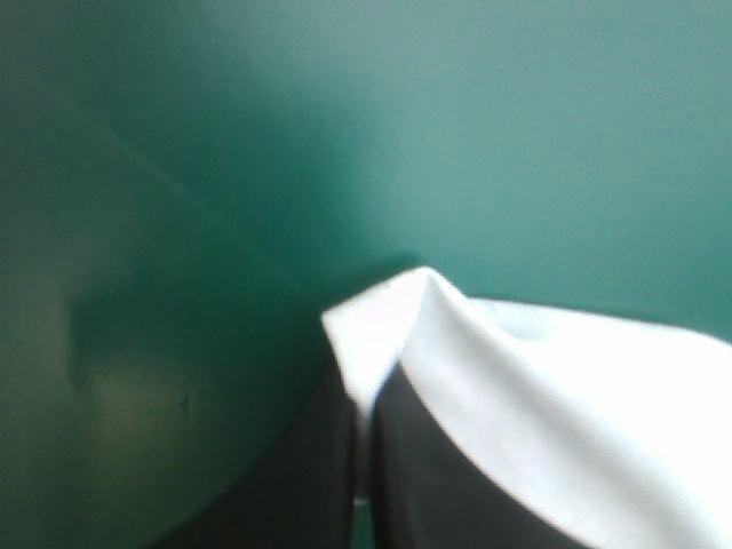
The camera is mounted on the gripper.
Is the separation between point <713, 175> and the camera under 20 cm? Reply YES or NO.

YES

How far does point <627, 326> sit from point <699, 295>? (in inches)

0.7

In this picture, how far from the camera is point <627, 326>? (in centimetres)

12.9

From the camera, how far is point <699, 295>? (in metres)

0.130

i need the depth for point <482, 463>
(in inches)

5.1

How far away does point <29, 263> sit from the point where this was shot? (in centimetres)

11.4

